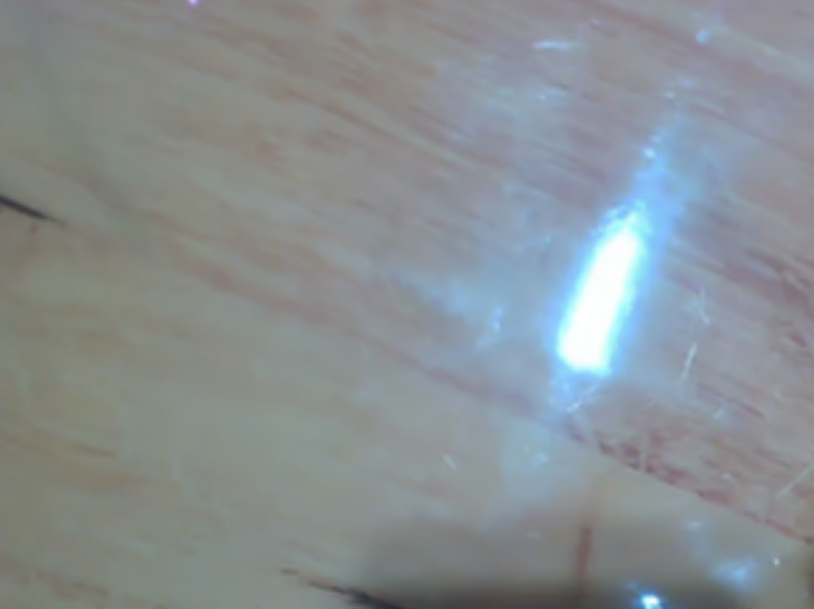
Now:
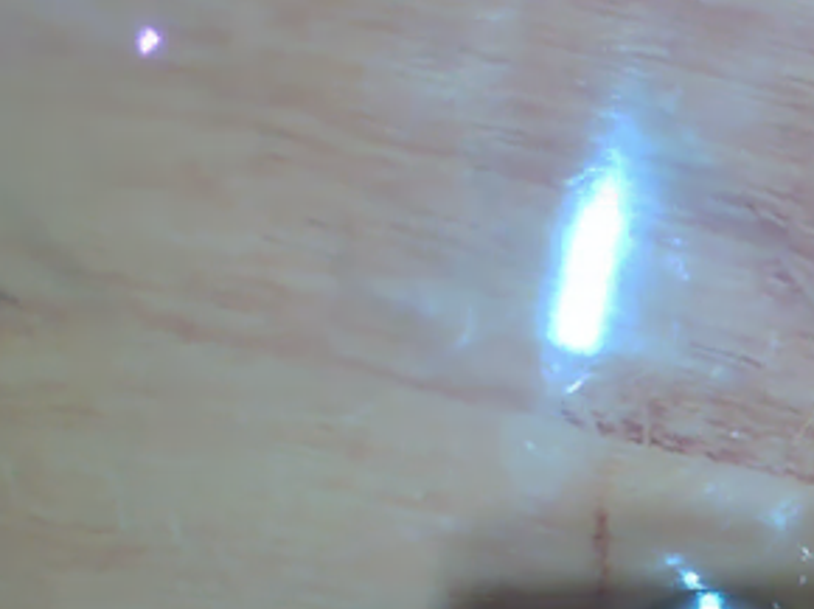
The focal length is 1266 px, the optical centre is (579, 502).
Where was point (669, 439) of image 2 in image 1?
[663, 469]
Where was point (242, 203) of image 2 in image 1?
[299, 171]
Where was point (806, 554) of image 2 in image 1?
[771, 600]
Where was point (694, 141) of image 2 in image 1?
[735, 195]
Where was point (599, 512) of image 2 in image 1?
[585, 525]
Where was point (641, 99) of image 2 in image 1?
[692, 147]
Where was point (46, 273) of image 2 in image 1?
[98, 201]
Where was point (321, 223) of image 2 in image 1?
[370, 204]
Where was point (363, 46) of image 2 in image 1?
[441, 47]
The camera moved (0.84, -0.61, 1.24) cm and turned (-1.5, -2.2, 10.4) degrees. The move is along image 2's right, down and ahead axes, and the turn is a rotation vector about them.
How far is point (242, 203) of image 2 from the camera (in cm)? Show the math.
Same point in image 1: (299, 171)
Lens distortion: small
With the camera's turn undone = (299, 171) rotated by (1.5, 2.2, -10.4) degrees = (290, 190)
Disparity in x = 290 - 242 = 48 px
Pixels from centre = 290 - 579 = -289 px
Depth = (focal length * move right - pixels from centre * move ahead) / disparity = (1266 * 0.84 - (-289) * 1.24) / 48 = (1063.44 - (-358.36)) / 48 = 1421.8 / 48 = 29.6 cm
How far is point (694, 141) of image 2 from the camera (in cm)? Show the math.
Same point in image 1: (735, 195)
Lens distortion: small
With the camera's turn undone = (735, 195) rotated by (1.5, 2.2, -10.4) degrees = (724, 130)
Disparity in x = 724 - 694 = 30 px
Pixels from centre = 724 - 579 = 145 px
Depth = (focal length * move right - pixels from centre * move ahead) / disparity = (1266 * 0.84 - 145 * 1.24) / 30 = (1063.44 - 179.8) / 30 = 883.64 / 30 = 29.5 cm
